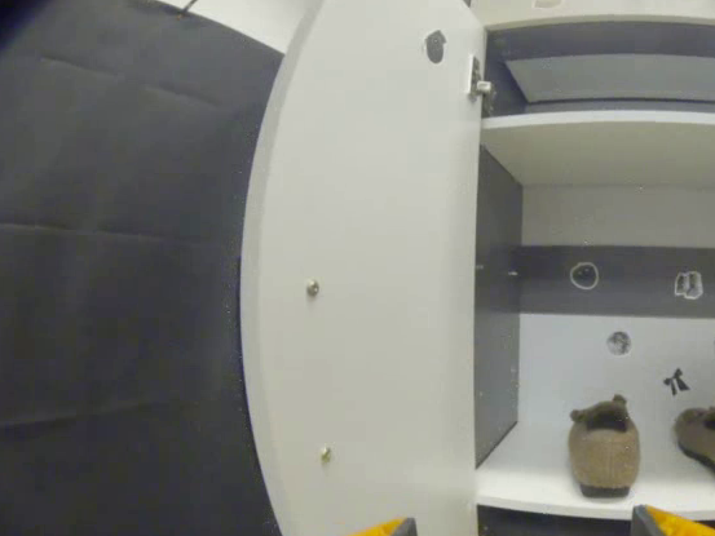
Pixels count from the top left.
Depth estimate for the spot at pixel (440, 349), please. 13.1 inches.
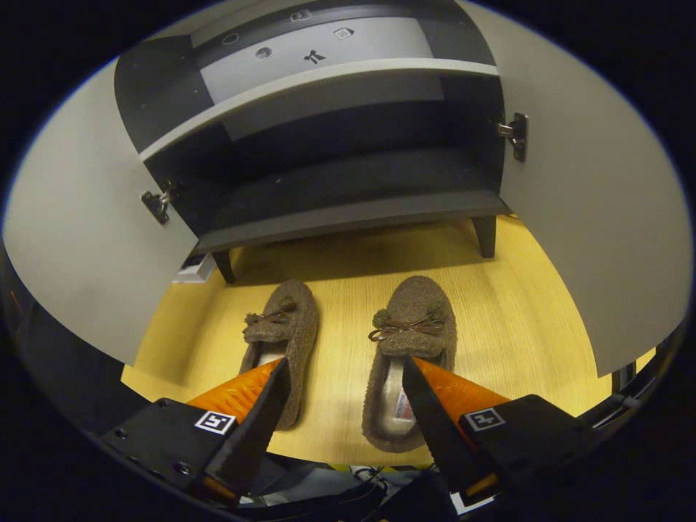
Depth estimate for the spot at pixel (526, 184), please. 6.5 inches.
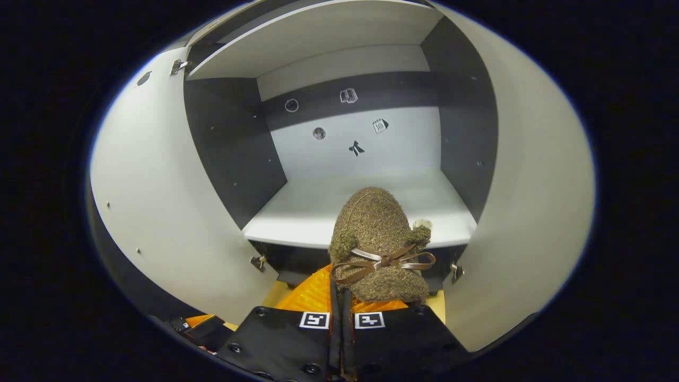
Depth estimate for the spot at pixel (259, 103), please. 16.1 inches.
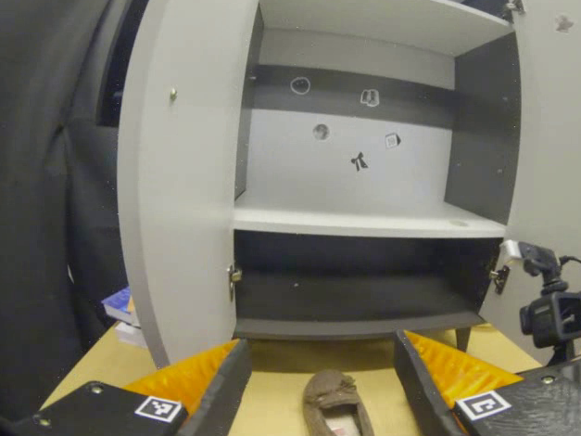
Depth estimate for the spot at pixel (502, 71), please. 16.3 inches.
